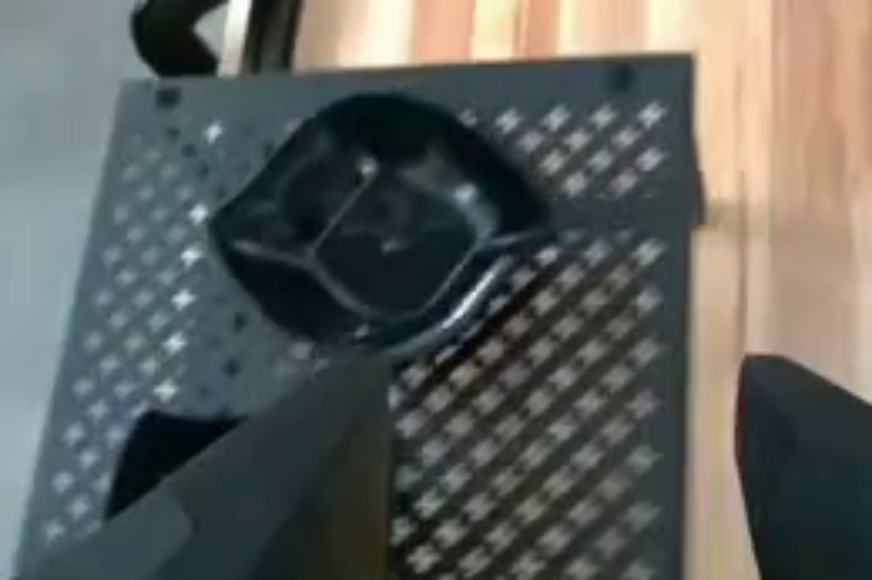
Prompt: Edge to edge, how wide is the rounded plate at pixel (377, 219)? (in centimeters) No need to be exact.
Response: Looks like 8 cm.

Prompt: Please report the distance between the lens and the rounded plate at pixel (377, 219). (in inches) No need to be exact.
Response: I'd say 13 in.

